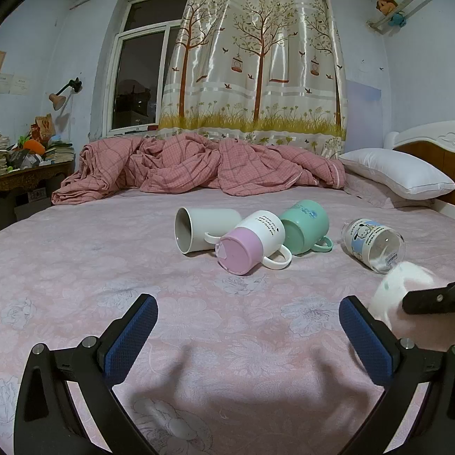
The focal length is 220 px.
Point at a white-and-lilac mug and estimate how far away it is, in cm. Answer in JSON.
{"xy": [258, 236], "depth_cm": 32.4}
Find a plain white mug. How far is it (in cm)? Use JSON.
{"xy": [192, 223], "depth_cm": 34.0}
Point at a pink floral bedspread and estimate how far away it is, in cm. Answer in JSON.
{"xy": [246, 365], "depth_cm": 16.0}
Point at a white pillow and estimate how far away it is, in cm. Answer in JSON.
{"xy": [414, 179], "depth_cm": 68.5}
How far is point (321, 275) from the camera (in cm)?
32.1
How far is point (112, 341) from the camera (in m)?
0.064
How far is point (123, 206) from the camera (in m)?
0.676
